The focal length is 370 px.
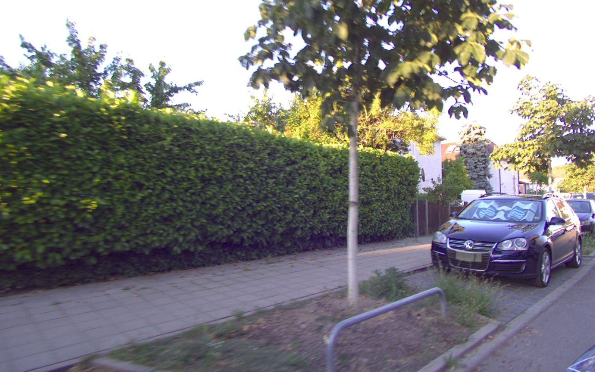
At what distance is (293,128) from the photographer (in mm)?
12434

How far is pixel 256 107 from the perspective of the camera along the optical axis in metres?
16.5

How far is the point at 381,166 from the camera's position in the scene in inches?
399

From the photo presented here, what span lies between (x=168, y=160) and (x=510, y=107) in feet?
33.2

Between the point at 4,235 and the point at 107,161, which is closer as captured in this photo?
the point at 4,235

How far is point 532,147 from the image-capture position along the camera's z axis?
11.2m

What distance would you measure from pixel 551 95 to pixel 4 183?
13117 mm

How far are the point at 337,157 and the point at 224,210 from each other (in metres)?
3.33

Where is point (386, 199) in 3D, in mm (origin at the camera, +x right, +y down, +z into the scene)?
(2512, 374, 10596)

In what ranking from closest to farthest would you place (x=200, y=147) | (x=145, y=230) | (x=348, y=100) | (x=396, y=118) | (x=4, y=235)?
(x=348, y=100)
(x=4, y=235)
(x=145, y=230)
(x=200, y=147)
(x=396, y=118)

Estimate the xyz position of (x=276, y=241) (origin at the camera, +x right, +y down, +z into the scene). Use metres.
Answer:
(-0.46, 1.17, 8.04)

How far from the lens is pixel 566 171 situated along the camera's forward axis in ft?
68.2

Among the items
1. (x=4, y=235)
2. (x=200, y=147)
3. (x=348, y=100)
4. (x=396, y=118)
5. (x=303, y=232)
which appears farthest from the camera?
(x=396, y=118)

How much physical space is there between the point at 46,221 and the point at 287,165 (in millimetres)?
4380

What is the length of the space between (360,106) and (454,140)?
5210cm

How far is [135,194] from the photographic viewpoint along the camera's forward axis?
5.51 meters

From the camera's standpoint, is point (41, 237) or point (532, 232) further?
point (532, 232)

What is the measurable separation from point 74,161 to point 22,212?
0.88 metres

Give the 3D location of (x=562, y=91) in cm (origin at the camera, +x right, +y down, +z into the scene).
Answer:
(772, -265, 1112)

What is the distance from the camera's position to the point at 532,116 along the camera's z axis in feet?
36.1

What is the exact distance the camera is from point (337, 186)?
890 centimetres

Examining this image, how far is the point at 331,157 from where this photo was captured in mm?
8741

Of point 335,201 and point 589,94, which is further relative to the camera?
point 589,94
